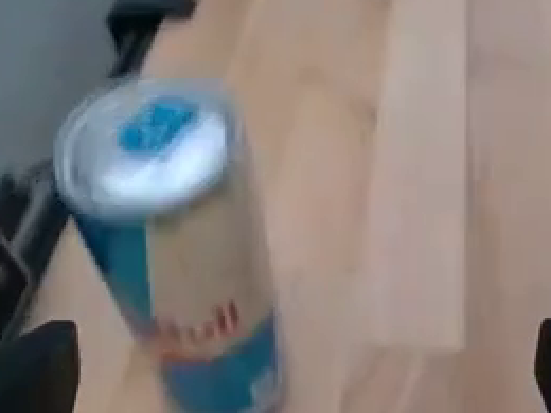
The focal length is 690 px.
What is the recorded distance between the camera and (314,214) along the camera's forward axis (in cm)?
33.2

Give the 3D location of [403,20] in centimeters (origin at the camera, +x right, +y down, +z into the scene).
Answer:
(7.8, -11.4, 42.8)

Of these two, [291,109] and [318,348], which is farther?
[291,109]

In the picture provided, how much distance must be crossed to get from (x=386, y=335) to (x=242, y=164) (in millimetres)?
133

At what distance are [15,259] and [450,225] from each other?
196 mm

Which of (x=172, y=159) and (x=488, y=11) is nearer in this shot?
(x=172, y=159)

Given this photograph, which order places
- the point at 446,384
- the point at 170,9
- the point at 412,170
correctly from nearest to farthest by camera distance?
1. the point at 446,384
2. the point at 412,170
3. the point at 170,9

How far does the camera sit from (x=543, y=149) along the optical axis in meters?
0.344

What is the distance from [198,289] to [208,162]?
3.8 cm

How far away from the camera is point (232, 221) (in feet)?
0.596

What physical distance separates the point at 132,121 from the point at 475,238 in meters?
0.188

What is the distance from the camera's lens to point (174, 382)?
22.9 centimetres

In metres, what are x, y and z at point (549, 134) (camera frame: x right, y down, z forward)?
(0.138, -0.036, 0.351)

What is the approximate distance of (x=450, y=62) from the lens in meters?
0.396

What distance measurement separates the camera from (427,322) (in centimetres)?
28.6

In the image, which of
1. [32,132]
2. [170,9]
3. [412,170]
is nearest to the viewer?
[412,170]

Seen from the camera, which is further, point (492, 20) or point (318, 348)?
point (492, 20)

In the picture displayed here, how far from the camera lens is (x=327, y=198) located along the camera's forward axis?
338 mm

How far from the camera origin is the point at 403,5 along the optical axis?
1.437 ft

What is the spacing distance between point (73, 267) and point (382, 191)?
0.154 meters

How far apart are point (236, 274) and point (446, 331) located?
124 millimetres

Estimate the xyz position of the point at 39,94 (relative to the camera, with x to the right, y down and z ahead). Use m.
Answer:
(-0.612, -0.290, 1.765)

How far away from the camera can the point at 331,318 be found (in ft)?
0.959
